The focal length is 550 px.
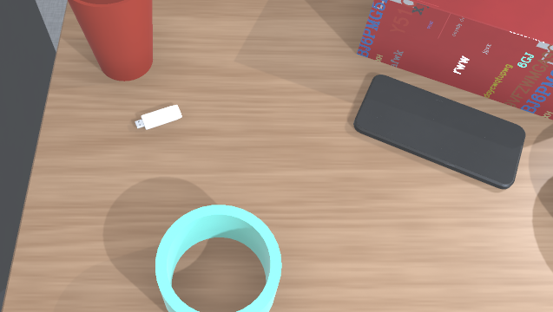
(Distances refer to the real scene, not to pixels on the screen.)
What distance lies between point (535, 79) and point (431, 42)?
9.8 cm

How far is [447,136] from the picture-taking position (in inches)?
20.43

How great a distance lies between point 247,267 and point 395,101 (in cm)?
21.7

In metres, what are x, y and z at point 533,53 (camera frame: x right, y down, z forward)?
(0.223, -0.090, 0.491)

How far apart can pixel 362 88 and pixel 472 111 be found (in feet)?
0.347

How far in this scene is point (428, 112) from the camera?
53.1 centimetres

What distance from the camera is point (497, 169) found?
0.505m

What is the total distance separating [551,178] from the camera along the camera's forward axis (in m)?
0.515

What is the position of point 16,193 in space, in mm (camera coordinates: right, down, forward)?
(-400, 58, 817)

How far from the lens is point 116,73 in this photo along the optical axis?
20.35 inches

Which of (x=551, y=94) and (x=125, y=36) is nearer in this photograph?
(x=125, y=36)

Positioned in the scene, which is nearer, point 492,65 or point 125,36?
point 125,36

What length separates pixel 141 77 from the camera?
1.752ft

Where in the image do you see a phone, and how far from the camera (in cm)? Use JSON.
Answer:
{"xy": [441, 131], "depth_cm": 52.1}

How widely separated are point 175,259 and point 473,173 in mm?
274

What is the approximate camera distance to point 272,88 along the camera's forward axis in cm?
54.0

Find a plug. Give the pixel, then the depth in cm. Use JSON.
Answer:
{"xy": [159, 117], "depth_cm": 50.4}

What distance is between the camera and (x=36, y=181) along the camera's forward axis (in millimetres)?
469

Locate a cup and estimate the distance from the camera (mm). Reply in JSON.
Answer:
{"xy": [115, 22], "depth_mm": 448}
